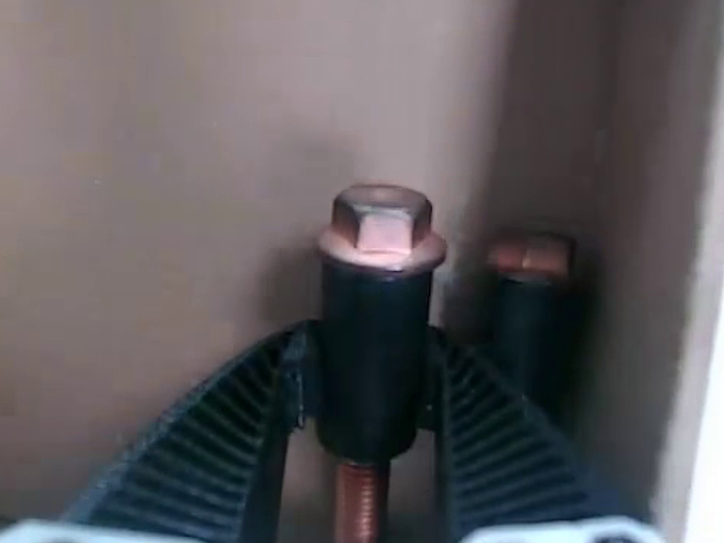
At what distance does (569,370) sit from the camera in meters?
0.129

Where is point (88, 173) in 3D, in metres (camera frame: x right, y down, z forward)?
(-0.060, -0.021, 0.151)

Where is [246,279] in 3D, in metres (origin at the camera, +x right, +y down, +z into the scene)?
(-0.025, 0.002, 0.145)

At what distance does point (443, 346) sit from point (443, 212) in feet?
0.096

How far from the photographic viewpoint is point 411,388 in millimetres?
125

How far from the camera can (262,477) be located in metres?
0.099

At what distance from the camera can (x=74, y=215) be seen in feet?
0.497

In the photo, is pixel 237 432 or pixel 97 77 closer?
pixel 237 432

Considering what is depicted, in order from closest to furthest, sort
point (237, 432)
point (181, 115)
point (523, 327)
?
point (237, 432)
point (523, 327)
point (181, 115)

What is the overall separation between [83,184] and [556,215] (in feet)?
0.333

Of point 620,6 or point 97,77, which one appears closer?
point 620,6

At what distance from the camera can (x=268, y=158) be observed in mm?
145

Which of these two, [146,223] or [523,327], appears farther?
[146,223]

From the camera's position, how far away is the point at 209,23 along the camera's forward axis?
0.147 metres

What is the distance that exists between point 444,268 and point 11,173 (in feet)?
0.321

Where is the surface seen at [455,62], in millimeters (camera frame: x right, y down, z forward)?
(19, -43, 137)

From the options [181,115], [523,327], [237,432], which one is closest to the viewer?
[237,432]

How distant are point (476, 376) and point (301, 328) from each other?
0.035m

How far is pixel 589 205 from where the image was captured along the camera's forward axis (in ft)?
0.436

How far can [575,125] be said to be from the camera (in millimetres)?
133

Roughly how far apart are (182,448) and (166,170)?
0.071 m

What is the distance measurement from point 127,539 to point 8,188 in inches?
4.10

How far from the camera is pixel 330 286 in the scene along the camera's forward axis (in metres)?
0.118
